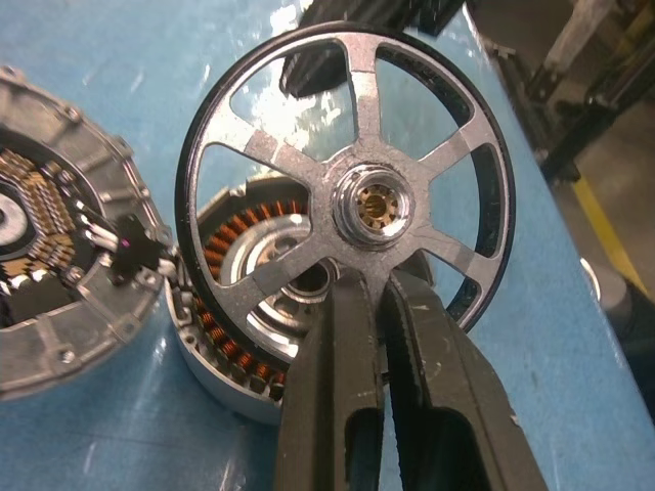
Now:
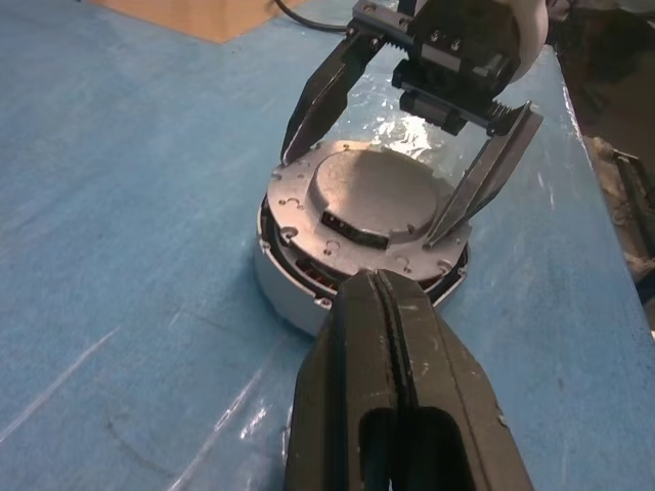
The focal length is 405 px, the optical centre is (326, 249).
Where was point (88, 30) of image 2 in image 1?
out of view
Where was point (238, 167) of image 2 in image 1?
hidden
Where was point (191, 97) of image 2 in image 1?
hidden
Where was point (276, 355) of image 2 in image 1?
[238, 456]
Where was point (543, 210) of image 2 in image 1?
hidden
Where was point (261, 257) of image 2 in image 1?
[188, 352]
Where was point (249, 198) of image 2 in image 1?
hidden
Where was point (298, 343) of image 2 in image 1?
[259, 430]
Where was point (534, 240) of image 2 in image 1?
[475, 208]
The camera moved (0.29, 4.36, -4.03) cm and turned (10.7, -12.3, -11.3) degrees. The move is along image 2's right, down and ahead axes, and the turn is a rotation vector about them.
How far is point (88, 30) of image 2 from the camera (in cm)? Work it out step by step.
In image 1: out of view, so can't triangulate
Depth ≈ 33.1 cm
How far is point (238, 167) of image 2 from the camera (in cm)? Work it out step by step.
In image 1: hidden, so can't triangulate
Depth ≈ 24.1 cm
